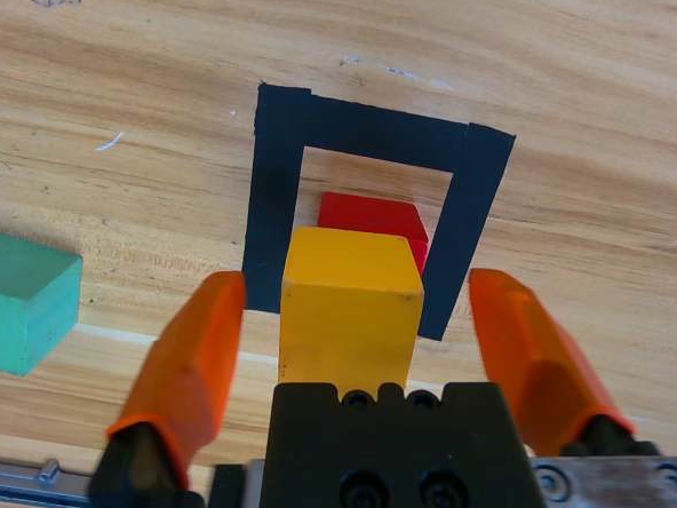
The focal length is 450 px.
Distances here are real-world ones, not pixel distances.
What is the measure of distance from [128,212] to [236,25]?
0.092 metres

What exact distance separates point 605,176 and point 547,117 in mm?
37

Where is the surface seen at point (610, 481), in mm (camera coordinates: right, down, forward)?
(46, 39, 75)

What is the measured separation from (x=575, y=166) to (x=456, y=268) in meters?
0.064

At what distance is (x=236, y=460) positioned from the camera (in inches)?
10.38

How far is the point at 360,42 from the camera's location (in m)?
0.166

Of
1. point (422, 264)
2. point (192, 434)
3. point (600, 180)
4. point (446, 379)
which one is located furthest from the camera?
point (446, 379)

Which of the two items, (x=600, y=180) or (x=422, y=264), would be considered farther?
(x=600, y=180)

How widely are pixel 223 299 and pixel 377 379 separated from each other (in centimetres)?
4.9

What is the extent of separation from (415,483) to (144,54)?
0.569 feet

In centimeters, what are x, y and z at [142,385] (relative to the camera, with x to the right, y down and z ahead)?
(-4.1, 2.8, 9.4)

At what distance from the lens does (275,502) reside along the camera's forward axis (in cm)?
6.2

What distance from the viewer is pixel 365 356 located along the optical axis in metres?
0.124

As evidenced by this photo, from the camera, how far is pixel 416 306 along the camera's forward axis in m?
0.118

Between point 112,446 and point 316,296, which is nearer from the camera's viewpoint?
point 112,446

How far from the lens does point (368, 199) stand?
0.189m

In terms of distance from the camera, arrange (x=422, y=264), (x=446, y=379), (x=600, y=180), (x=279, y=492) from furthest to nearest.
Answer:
(x=446, y=379) → (x=600, y=180) → (x=422, y=264) → (x=279, y=492)

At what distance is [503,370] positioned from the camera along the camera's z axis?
123 millimetres

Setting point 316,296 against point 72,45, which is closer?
point 316,296

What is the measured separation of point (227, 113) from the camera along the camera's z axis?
0.178 m

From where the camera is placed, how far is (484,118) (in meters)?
0.176

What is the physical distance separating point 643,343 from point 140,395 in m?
0.231

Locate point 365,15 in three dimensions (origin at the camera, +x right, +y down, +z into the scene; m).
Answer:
(0.010, -0.086, 0.162)
